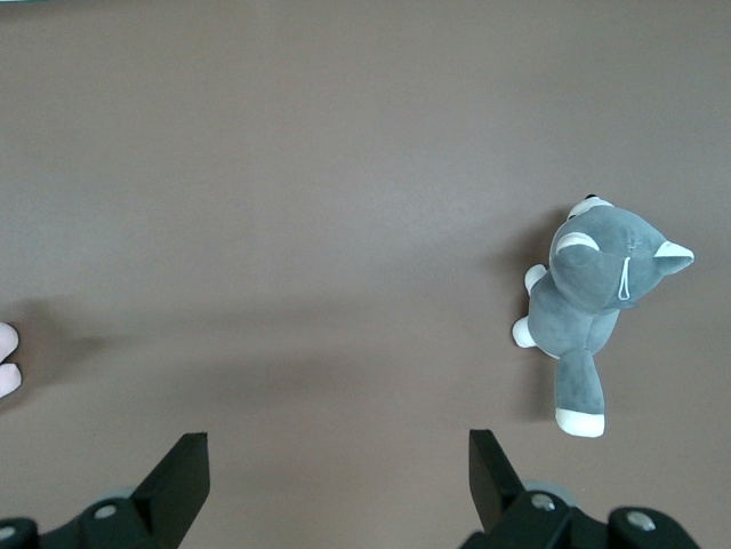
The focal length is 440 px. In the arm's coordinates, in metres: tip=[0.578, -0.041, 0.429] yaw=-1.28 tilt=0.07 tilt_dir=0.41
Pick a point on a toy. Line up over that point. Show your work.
Toy: at (610, 256)
Where the gripper would land: (360, 305)
Error right in the picture: about 0.259 m
Error up in the picture: about 0.063 m
Picture right, in the arm's axes = (cos(yaw), sin(yaw)) = (cos(-1.28), sin(-1.28)) = (0.287, -0.958)
Picture up, in the arm's axes = (-sin(yaw), cos(yaw)) = (0.958, 0.287)
Move = error right * picture right + error up * picture up = 0.259 * (0.287, -0.958) + 0.063 * (0.958, 0.287) = (0.135, -0.230) m
Goal = tip + move = (0.578, -0.041) + (0.135, -0.230) = (0.713, -0.271) m
Distance to move = sqrt(0.135^2 + (-0.230)^2) = 0.267 m
Lined up to begin with (within 0.02 m)? 0.267 >= 0.02, so no
